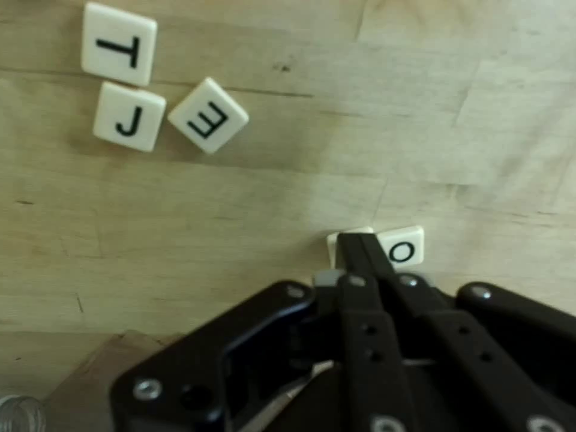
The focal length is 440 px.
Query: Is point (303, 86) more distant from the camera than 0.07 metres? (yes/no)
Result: yes
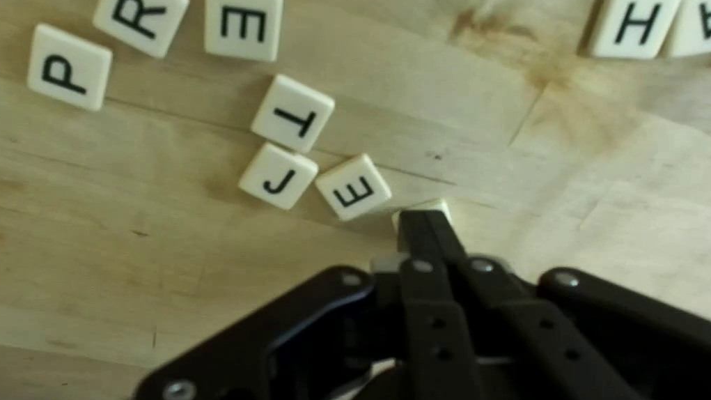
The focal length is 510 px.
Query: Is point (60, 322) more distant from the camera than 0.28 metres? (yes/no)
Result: no
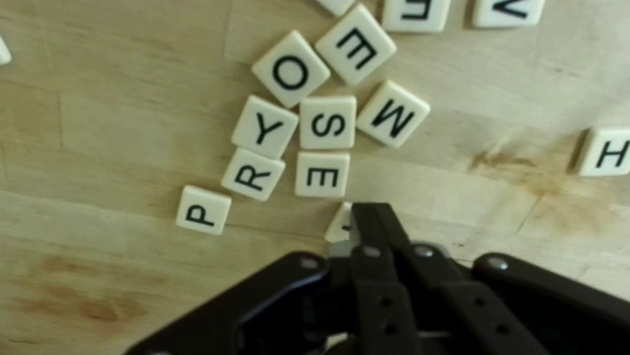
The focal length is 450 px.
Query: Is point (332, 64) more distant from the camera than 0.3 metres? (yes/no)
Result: no
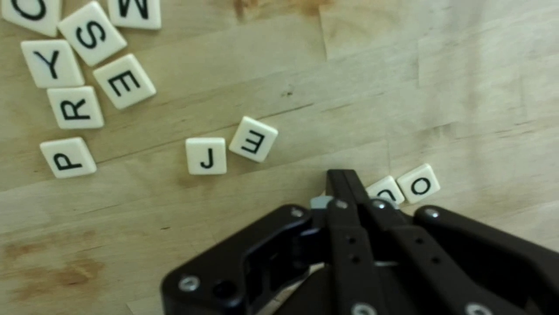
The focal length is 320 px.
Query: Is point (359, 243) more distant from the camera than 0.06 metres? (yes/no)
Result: yes
